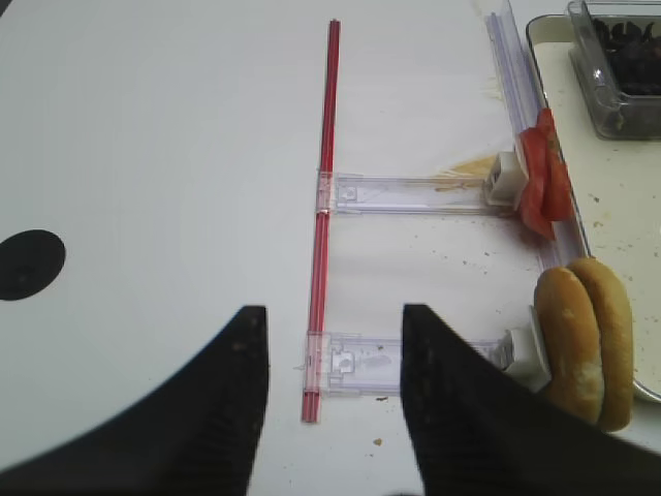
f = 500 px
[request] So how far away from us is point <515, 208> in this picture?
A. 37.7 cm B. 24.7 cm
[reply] A. 37.7 cm
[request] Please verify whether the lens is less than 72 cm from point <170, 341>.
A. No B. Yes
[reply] B. Yes
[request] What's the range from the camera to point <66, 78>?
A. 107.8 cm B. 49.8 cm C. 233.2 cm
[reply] B. 49.8 cm
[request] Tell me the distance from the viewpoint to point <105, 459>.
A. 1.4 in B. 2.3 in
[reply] B. 2.3 in
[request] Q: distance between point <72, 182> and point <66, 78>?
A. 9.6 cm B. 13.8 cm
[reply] B. 13.8 cm
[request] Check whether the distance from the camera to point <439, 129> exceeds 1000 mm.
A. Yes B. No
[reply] B. No
